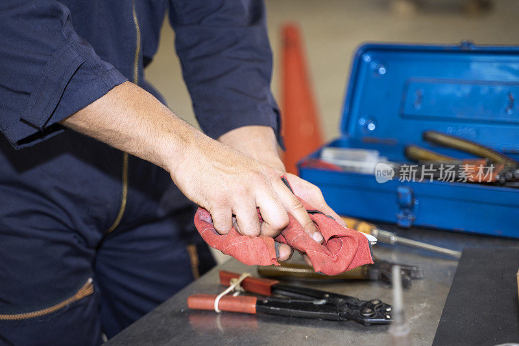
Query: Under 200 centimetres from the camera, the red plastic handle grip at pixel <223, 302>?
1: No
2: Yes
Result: 2: Yes
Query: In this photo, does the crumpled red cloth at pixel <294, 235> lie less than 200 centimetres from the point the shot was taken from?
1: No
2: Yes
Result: 2: Yes
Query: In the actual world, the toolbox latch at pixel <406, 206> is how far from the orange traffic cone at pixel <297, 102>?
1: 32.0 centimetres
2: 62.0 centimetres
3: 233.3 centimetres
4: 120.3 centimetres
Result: 4: 120.3 centimetres
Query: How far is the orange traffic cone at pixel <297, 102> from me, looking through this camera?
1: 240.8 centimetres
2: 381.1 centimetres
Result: 1: 240.8 centimetres
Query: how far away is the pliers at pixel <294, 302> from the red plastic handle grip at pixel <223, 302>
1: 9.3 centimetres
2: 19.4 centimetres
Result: 1: 9.3 centimetres
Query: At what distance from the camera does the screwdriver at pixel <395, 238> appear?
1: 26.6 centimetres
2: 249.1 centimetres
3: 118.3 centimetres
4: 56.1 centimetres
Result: 3: 118.3 centimetres
